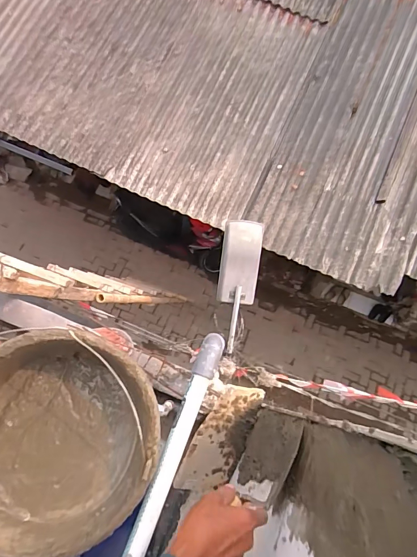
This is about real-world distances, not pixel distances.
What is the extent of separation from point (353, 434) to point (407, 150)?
2.34 m

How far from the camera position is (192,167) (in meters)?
2.34

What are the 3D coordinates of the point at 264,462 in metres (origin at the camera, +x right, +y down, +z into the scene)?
(0.115, 0.376, 0.738)

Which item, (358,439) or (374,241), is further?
(374,241)

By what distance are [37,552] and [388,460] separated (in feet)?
1.31

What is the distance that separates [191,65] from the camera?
96.43 inches

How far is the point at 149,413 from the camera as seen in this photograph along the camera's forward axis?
0.44 meters

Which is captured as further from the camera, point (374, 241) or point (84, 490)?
point (374, 241)

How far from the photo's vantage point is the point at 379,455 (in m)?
0.37

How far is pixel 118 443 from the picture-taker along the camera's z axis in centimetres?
47.8

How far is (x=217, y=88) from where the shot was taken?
8.006 feet

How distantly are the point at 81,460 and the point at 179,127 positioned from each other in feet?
7.36

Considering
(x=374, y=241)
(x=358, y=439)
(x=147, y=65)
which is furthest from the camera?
(x=147, y=65)

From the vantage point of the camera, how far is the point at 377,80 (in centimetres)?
239.7

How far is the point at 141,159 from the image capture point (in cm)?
231.0

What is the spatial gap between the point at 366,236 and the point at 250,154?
88.7 centimetres

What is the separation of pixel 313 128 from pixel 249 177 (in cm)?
55.1

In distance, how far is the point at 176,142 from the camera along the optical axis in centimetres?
231.7

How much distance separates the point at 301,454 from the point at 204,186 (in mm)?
1972

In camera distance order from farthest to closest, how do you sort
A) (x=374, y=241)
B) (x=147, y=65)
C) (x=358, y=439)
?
(x=147, y=65), (x=374, y=241), (x=358, y=439)

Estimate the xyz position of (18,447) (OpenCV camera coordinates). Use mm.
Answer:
(-248, 220, 471)

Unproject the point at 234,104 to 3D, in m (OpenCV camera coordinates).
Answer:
(0.178, -1.177, 2.435)

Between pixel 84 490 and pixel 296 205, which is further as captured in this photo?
pixel 296 205
